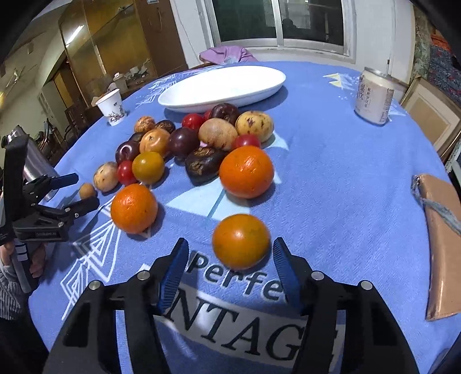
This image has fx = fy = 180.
Where is the paper cup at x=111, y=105 located with respect to the camera? Answer as x, y, z in m, with axes x right, y down, z forward.
=> -0.301, -0.226, 0.324
